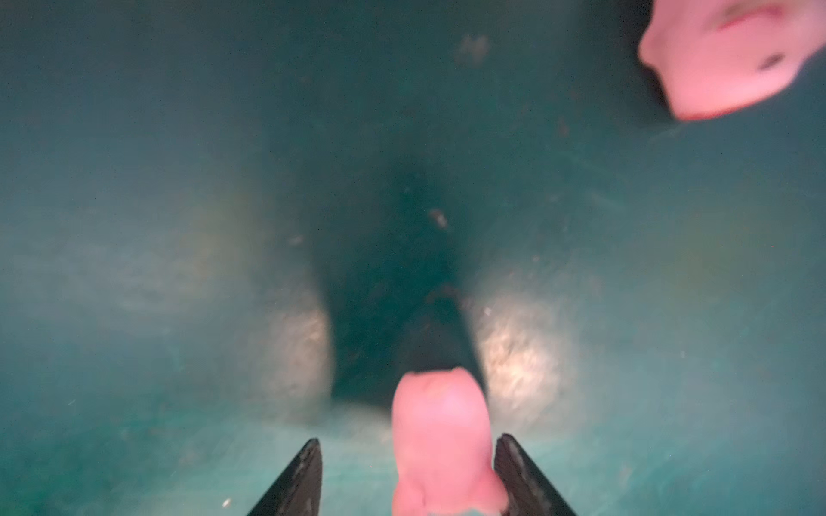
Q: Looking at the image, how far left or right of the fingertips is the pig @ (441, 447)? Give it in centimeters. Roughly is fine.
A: right by 1 centimetre
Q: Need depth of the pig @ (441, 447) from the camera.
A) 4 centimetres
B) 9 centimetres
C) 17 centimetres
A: B
